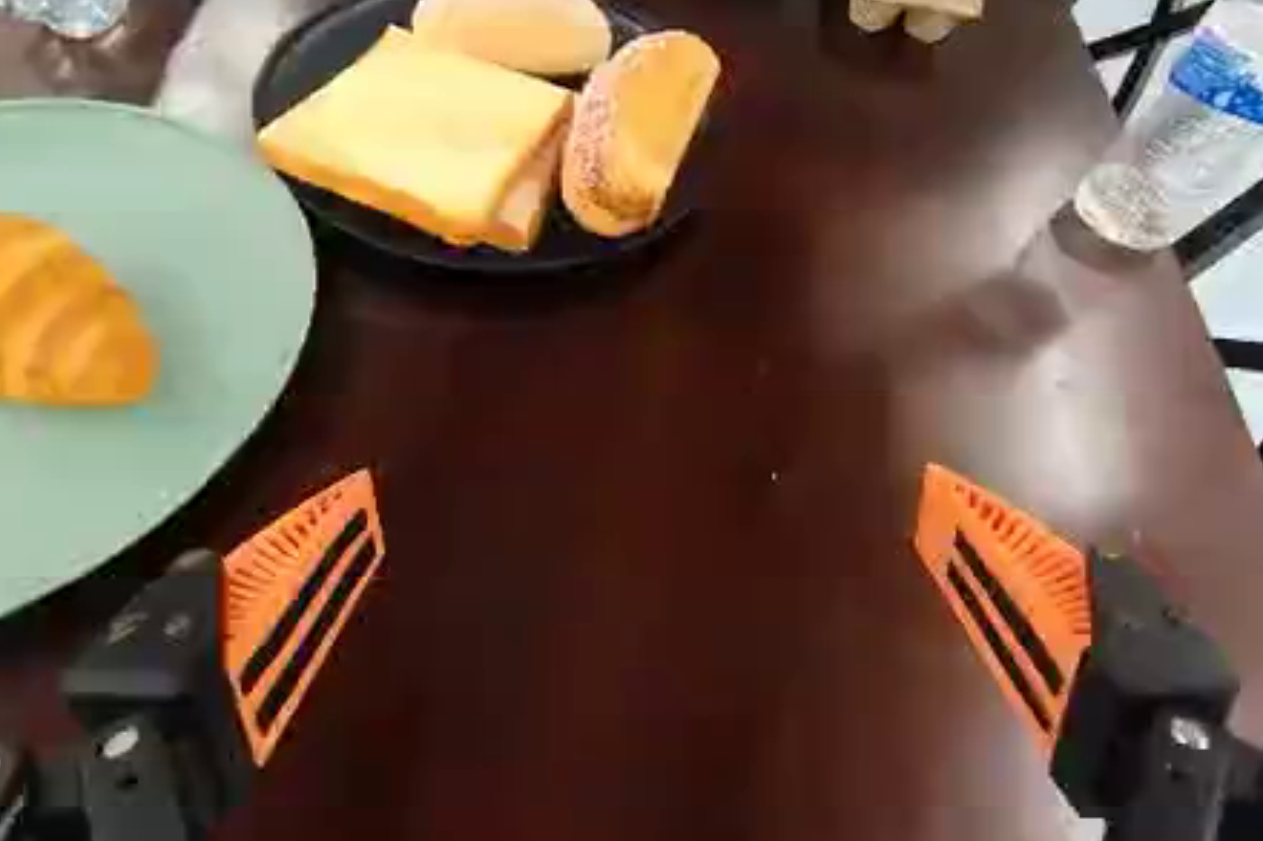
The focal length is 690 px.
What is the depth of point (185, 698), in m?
0.109
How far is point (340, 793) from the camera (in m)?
0.208
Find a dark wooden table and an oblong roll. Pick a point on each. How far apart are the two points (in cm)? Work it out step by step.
Dark wooden table: at (650, 477), depth ≈ 28.4 cm
Oblong roll: at (644, 130), depth ≈ 32.5 cm
Gap across the image ≈ 15.5 cm
Depth gap = 32.5 - 28.4 = 4.1 cm
Total distance = √(gap across the image² + depth gap²) = √(15.5² + 4.1²) = 16.0 cm
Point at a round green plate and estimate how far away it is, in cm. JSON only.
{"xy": [190, 205], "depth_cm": 31.6}
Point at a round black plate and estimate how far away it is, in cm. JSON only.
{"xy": [388, 222], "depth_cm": 32.5}
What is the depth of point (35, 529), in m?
0.227
